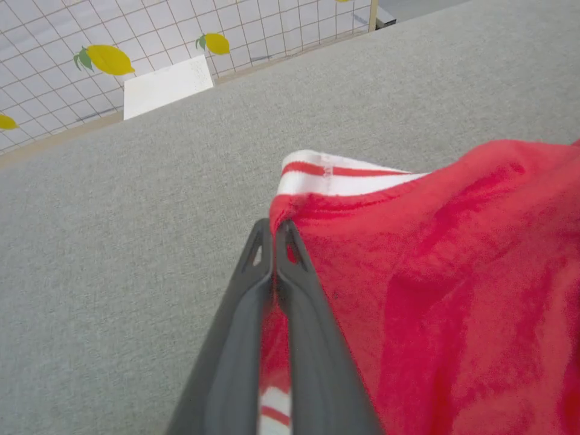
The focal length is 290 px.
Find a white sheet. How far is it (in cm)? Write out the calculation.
Position in the image: (168, 86)
Edge pixels: (124, 101), (208, 69)
Span in pixels = √((208 - 124)² + (101 - 69)²) = 90 px
True span ≈ 21.9 cm
Depth = focal length · true span / span in pixels = 290 · 21.9 / 90 = 70.6 cm
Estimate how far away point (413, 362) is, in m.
0.138
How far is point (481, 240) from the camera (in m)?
0.150
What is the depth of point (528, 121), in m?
0.206
